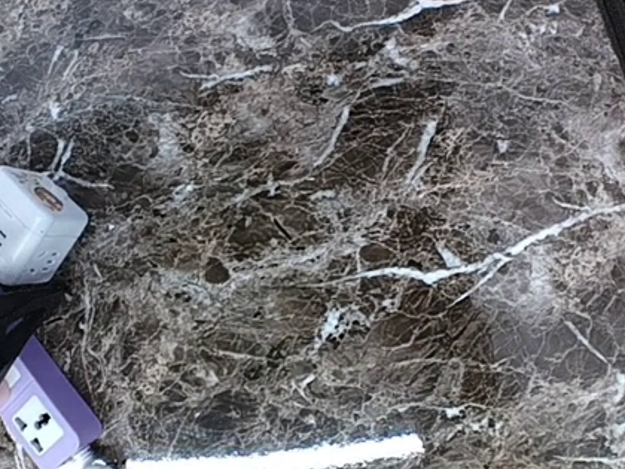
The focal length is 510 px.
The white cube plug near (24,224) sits 266 millimetres from the camera.
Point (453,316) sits 298 millimetres from the camera.
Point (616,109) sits 290 millimetres from the camera.
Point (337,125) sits 308 millimetres from the camera.
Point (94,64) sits 325 millimetres from the camera.
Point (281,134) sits 311 millimetres from the camera.
